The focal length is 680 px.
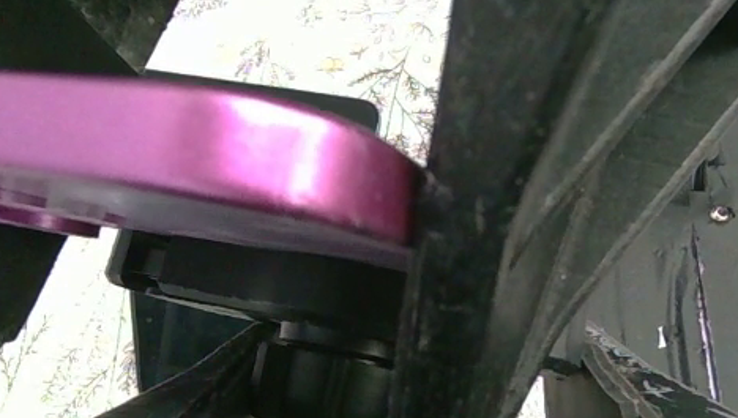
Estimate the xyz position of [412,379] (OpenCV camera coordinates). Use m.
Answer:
(0.004, 0.015, 0.059)

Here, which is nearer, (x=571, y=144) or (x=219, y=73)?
(x=571, y=144)

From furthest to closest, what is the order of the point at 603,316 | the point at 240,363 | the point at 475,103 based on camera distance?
the point at 603,316
the point at 240,363
the point at 475,103

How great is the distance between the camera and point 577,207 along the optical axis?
0.08 metres

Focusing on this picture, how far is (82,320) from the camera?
33.4 cm

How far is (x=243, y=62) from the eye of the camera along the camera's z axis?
0.41m

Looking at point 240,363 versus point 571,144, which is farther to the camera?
point 240,363

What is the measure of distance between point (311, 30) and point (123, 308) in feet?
0.63

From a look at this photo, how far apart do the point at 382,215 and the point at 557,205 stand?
0.02 metres

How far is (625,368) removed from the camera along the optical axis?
0.10 metres

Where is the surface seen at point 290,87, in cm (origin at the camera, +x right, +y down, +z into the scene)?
(-4.3, -6.8, 39.5)

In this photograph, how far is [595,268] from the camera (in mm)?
80

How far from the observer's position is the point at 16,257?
0.359 ft

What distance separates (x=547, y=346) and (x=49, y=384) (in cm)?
30.1

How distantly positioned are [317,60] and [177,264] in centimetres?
32.4

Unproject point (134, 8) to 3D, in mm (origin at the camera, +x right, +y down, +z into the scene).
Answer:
(-40, -34, 122)

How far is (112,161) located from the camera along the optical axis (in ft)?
0.15

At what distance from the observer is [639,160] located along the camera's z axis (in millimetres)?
82

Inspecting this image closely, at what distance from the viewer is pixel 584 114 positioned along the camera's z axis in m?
0.06

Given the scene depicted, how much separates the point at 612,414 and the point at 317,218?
0.200 ft

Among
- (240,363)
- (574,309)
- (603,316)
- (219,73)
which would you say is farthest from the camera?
(219,73)

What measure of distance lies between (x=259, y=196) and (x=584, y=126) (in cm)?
3.3

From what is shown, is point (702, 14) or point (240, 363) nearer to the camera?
point (702, 14)
